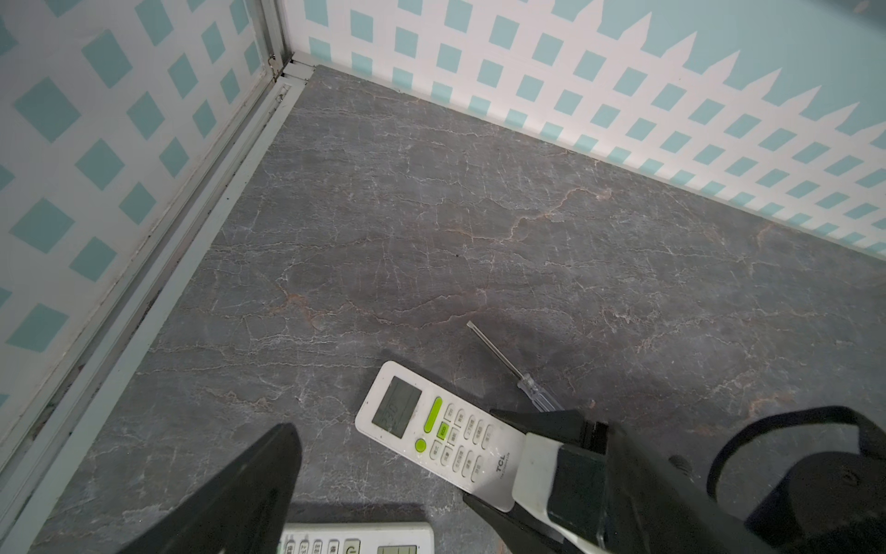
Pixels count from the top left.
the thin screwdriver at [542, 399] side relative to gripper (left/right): right
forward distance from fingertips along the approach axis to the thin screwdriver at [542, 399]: 15 centimetres
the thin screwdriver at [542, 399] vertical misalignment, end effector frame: down: 15 centimetres
